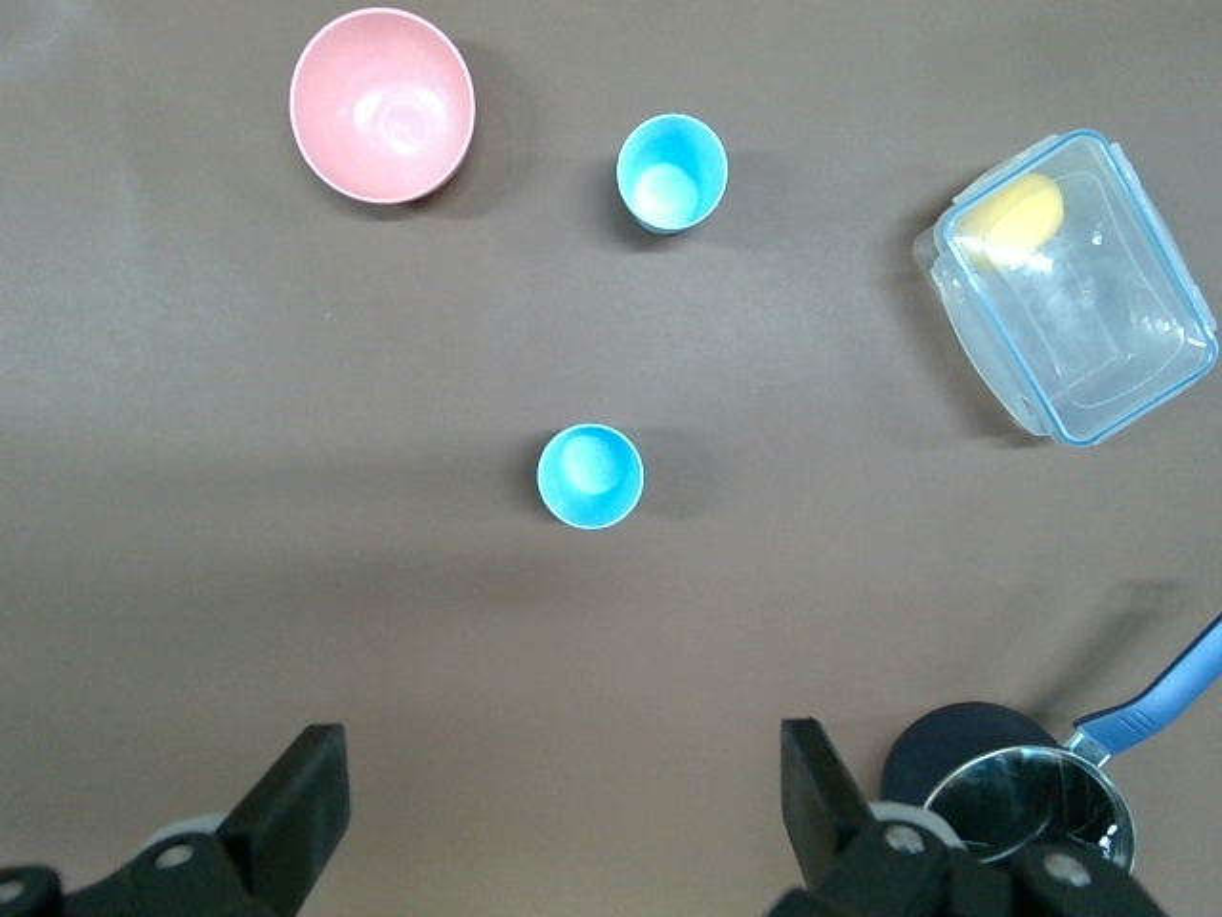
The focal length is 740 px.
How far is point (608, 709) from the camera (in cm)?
64.5
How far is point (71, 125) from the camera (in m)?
0.583
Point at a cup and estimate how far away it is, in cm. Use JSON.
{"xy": [673, 170], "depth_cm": 57.7}
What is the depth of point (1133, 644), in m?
0.630
